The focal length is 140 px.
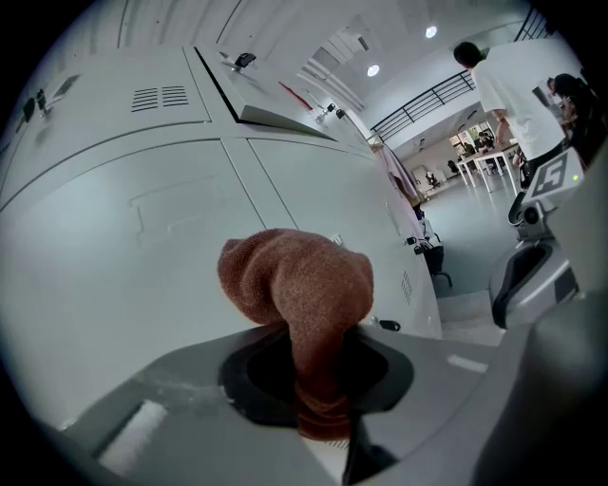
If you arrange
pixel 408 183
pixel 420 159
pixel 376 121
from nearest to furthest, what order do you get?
pixel 408 183
pixel 376 121
pixel 420 159

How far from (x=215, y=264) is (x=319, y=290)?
0.068 meters

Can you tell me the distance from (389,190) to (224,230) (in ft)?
1.718

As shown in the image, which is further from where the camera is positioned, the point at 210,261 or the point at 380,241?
the point at 380,241

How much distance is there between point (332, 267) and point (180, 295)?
0.091 m

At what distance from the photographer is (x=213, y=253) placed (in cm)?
8.5

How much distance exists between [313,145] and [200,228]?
0.216 meters

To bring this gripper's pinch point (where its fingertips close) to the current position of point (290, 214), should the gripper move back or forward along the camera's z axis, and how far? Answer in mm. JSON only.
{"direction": "forward", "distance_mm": 26}

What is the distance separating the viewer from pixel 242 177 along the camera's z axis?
0.374ft

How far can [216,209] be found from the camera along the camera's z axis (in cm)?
9.3

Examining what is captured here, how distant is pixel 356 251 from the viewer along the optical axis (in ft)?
0.615

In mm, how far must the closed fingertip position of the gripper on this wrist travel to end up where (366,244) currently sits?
141

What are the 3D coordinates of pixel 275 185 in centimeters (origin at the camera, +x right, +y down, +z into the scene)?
(-3.2, -6.0, 13.4)

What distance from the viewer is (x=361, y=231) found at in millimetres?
213

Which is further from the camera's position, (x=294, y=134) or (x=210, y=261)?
(x=294, y=134)

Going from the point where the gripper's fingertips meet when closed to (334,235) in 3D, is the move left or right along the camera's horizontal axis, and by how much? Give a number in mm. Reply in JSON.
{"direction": "right", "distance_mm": 24}

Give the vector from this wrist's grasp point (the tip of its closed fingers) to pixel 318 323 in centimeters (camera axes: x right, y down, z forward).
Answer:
(-0.2, -1.5, -4.3)

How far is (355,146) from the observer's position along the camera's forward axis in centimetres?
36.8

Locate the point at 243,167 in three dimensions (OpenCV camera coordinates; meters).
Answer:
(-0.059, -0.073, 0.117)

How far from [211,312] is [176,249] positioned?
1.77 inches

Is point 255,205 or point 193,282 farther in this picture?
point 255,205

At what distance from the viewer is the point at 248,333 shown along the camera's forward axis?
0.072 metres

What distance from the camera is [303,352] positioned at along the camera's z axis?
6.5cm

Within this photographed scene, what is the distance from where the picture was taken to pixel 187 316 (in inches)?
2.53

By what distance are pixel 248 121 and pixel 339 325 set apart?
22.2 centimetres

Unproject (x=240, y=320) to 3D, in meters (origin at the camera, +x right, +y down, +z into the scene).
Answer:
(-0.044, 0.049, 0.083)

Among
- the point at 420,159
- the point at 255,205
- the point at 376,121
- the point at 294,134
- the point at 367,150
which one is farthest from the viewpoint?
the point at 420,159
